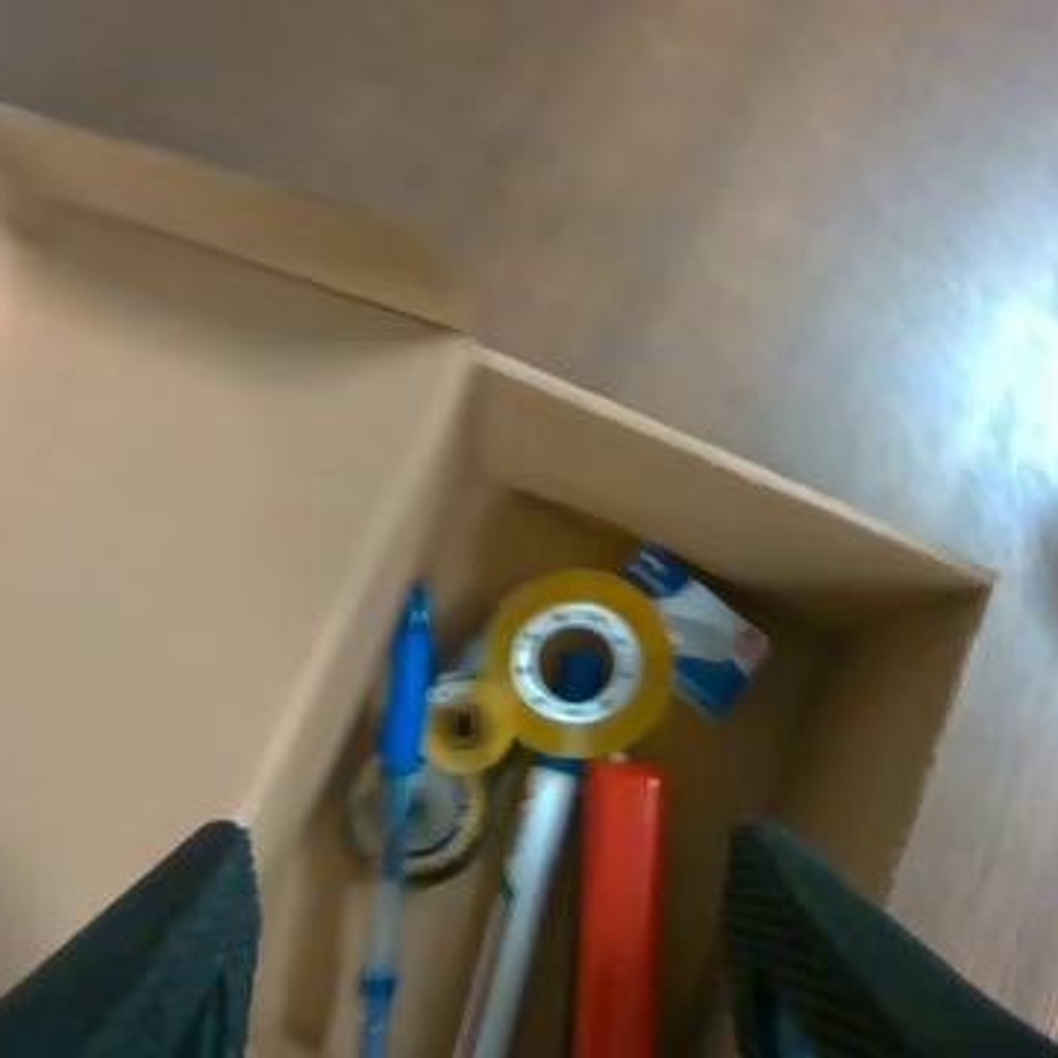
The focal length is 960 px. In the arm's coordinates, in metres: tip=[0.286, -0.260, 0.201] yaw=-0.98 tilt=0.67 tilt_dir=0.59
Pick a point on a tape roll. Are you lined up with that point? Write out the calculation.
Tape roll: pixel (574, 612)
Where the gripper would land if lowered vertically: (496, 781)
Gap right in the image ≈ 0.023 m
Gap up in the image ≈ 0.050 m
Image right, in the arm's axes = (cos(yaw), sin(yaw)) = (cos(-0.98), sin(-0.98)) = (0.557, -0.830)
Image up, in the arm's axes = (-sin(yaw), cos(yaw)) = (0.830, 0.557)
Move = gap right × image right + gap up × image up = 0.023 × (0.557, -0.830) + 0.050 × (0.830, 0.557) = (0.054, 0.009) m
Target = tip + move = (0.286, -0.260) + (0.054, 0.009) = (0.340, -0.251) m
Distance to move = √(0.054² + 0.009²) = 0.055 m
Lined up (within 0.02 m)? 0.055 ≥ 0.02, so no
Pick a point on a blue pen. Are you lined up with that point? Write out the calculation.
Blue pen: pixel (412, 659)
Where the gripper would land if lowered vertically: (496, 781)
Gap right in the image ≈ -0.024 m
Gap up in the image ≈ 0.036 m
Image right, in the arm's axes = (cos(yaw), sin(yaw)) = (cos(-0.98), sin(-0.98)) = (0.557, -0.830)
Image up, in the arm's axes = (-sin(yaw), cos(yaw)) = (0.830, 0.557)
Move = gap right × image right + gap up × image up = -0.024 × (0.557, -0.830) + 0.036 × (0.830, 0.557) = (0.017, 0.040) m
Target = tip + move = (0.286, -0.260) + (0.017, 0.040) = (0.303, -0.220) m
Distance to move = √(0.017² + 0.040²) = 0.043 m
Lined up (within 0.02 m)? 0.043 ≥ 0.02, so no
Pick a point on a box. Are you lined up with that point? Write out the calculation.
Box: pixel (119, 424)
Where the gripper would land if lowered vertically: (496, 781)
Gap right in the image ≈ -0.093 m
Gap up in the image ≈ 0.088 m
Image right, in the arm's axes = (cos(yaw), sin(yaw)) = (cos(-0.98), sin(-0.98)) = (0.557, -0.830)
Image up, in the arm's axes = (-sin(yaw), cos(yaw)) = (0.830, 0.557)
Move = gap right × image right + gap up × image up = -0.093 × (0.557, -0.830) + 0.088 × (0.830, 0.557) = (0.021, 0.126) m
Target = tip + move = (0.286, -0.260) + (0.021, 0.126) = (0.307, -0.134) m
Distance to move = √(0.021² + 0.126²) = 0.128 m
Lined up (within 0.02 m)? 0.128 ≥ 0.02, so no
